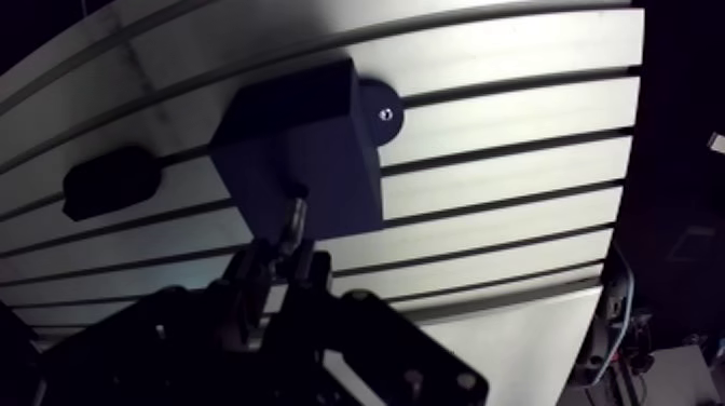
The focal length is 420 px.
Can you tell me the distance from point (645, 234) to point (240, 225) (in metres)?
2.06

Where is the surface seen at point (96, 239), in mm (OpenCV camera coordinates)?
(-254, 24, 344)

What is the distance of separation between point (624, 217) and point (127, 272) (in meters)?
1.92

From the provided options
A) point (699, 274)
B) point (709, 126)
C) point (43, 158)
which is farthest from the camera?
point (699, 274)

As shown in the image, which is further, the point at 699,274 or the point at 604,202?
the point at 699,274

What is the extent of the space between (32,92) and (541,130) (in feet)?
1.25

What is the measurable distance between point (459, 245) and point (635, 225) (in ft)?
5.93

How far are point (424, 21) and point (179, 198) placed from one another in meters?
0.22

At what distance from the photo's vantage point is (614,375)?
86.06 inches

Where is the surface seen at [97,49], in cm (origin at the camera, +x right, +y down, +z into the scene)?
(-17.7, -11.2, 22.4)

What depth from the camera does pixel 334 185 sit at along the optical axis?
0.21 metres

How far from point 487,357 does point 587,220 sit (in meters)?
0.22

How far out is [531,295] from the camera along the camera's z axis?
383mm

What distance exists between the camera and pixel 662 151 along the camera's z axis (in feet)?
4.47

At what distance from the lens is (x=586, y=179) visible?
288 millimetres

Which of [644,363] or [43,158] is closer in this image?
[43,158]

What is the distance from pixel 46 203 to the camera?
0.32 meters

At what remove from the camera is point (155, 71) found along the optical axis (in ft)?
0.77

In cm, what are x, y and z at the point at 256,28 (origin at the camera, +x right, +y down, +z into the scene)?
(-5.9, -10.8, 21.8)

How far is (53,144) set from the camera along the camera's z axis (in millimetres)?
275

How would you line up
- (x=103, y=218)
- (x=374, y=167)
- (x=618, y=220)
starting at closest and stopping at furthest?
(x=374, y=167) → (x=103, y=218) → (x=618, y=220)

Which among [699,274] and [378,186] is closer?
[378,186]

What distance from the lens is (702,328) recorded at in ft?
8.16
